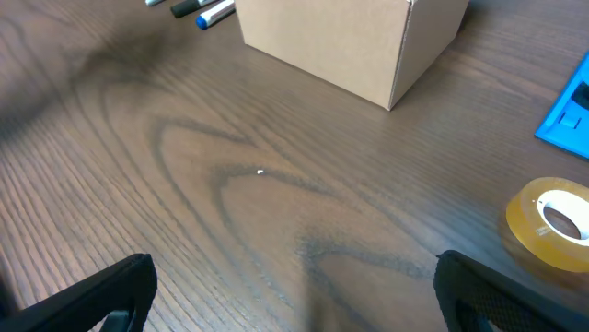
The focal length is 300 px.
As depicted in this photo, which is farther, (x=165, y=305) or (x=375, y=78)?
(x=375, y=78)

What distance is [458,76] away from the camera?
0.939 feet

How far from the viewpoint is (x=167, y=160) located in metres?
0.266

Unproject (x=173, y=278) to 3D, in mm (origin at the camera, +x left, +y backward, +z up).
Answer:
(82, -206, -79)

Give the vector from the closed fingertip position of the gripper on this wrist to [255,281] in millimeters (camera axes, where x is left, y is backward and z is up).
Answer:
(24, -104, -43)

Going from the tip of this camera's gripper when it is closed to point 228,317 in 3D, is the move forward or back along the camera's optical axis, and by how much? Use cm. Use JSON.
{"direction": "forward", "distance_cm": 9.3}

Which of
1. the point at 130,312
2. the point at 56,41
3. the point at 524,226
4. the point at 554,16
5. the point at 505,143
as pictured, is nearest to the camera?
the point at 130,312

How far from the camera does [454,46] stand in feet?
1.020

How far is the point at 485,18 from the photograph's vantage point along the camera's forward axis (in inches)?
13.11

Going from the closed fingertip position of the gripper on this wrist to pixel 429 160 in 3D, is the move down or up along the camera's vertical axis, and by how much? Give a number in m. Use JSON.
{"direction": "up", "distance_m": 0.039}

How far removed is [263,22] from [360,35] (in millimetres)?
110

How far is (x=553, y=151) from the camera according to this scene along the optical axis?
0.751ft

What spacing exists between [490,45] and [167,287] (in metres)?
0.372

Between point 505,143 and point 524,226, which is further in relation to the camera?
point 505,143

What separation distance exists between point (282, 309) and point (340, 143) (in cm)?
13.7

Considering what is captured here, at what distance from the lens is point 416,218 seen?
211 millimetres

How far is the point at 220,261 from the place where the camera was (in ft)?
0.686

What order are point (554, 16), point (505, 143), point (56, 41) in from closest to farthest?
point (505, 143), point (554, 16), point (56, 41)

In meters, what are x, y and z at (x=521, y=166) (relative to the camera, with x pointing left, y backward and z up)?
(-0.175, -0.225, -0.001)

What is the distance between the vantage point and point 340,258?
20.1cm

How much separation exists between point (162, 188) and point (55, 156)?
0.127 m

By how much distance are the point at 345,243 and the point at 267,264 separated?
5.6cm

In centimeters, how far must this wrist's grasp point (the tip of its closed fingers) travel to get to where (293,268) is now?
11.2

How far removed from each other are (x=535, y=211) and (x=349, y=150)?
5.11 inches

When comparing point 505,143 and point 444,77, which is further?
point 444,77

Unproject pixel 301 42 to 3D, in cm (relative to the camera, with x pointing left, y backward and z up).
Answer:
(-0.9, -27.9, 11.4)

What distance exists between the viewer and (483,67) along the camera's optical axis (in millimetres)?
289
